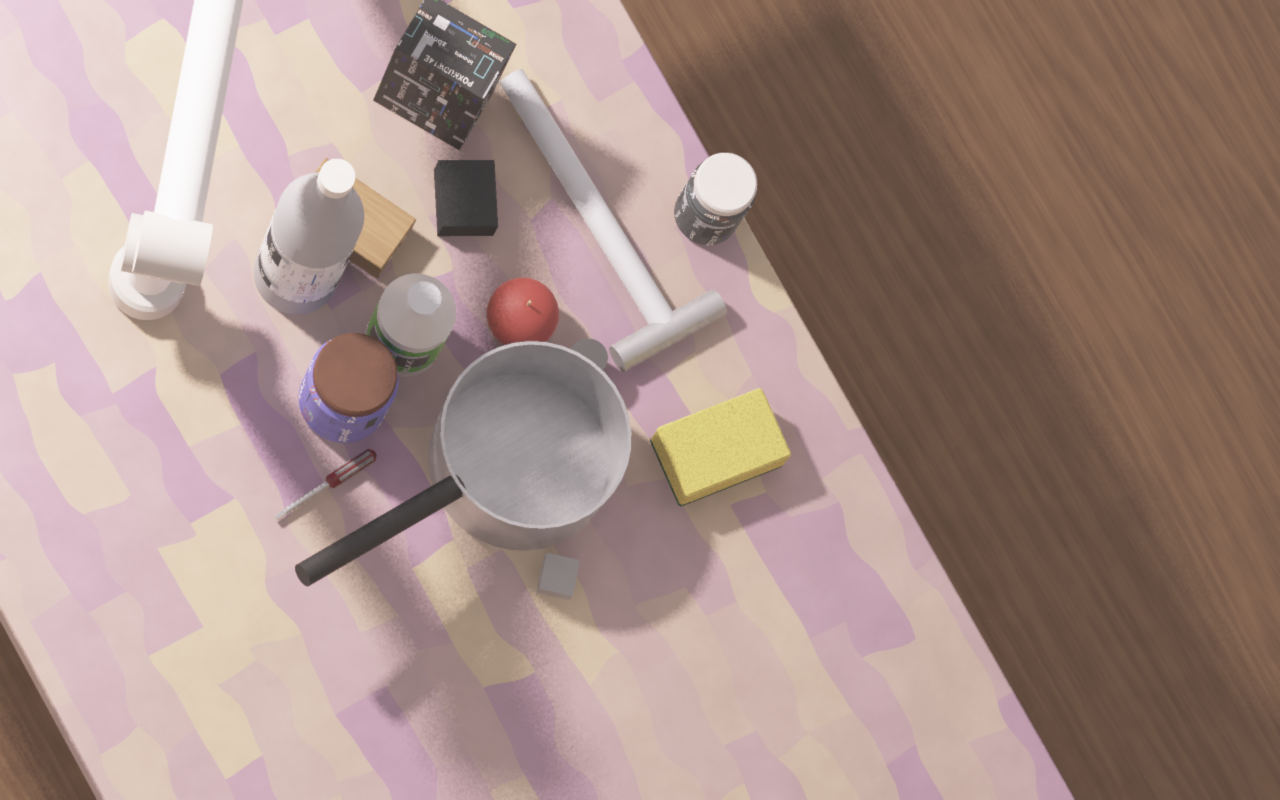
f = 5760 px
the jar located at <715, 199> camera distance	514 cm
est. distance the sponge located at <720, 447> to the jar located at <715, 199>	22 cm
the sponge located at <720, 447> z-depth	515 cm
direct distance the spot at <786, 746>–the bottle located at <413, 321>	51 cm
